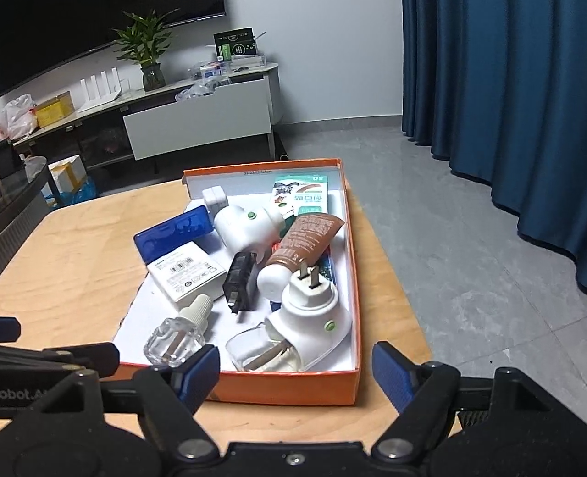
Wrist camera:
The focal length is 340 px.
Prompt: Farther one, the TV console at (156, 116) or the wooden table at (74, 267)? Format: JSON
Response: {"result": "TV console"}

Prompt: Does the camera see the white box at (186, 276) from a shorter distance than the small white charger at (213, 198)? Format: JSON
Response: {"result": true}

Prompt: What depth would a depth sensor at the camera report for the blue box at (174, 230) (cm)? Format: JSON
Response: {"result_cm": 35}

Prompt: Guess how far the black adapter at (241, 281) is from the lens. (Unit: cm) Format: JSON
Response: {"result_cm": 29}

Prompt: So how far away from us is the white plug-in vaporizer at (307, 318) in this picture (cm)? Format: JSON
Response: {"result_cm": 22}

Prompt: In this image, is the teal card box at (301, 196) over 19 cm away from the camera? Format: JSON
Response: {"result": true}

